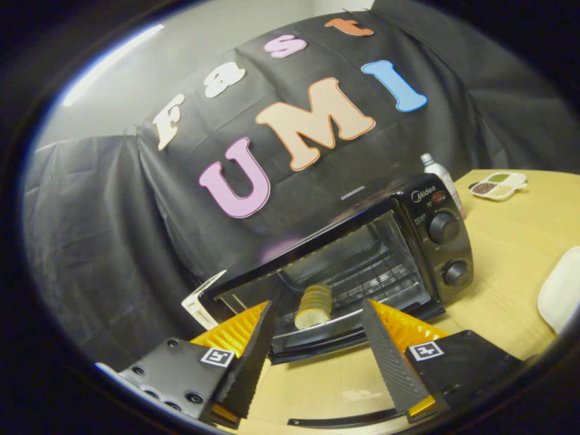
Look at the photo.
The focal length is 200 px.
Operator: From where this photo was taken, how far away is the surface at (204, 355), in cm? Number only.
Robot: 5.9
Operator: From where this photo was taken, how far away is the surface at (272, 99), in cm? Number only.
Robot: 62.7
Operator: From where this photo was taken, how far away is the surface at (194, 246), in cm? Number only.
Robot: 85.7
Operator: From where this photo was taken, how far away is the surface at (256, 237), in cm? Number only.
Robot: 76.0
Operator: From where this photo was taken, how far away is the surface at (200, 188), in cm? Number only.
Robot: 78.7
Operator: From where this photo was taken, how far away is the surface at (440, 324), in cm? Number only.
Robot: 16.4
